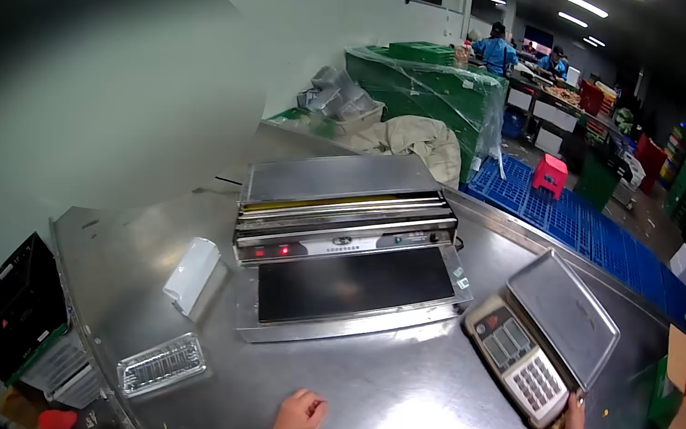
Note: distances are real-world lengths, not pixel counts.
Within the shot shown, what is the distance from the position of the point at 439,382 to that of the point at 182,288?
0.607m

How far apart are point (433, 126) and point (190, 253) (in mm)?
1724

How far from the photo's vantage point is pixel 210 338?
542 mm

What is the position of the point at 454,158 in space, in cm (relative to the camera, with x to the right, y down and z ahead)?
(76.3, -39.0, 181.6)

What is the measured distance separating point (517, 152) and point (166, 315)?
3644 mm

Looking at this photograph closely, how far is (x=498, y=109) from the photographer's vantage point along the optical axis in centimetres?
181.0

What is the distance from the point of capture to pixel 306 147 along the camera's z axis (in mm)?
1183

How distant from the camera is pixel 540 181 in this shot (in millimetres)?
2219

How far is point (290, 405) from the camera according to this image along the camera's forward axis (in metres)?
0.406

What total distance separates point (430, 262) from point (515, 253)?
0.381m

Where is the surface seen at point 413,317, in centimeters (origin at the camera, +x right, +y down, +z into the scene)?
(14.9, 21.6, 55.9)

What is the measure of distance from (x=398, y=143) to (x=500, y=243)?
1227 millimetres

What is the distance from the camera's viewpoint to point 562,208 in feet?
6.418

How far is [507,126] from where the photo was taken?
10.444ft

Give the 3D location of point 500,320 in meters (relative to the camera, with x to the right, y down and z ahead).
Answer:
(0.350, 0.229, 0.526)

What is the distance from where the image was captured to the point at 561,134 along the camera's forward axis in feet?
9.571

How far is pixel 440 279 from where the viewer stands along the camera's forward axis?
58.5cm
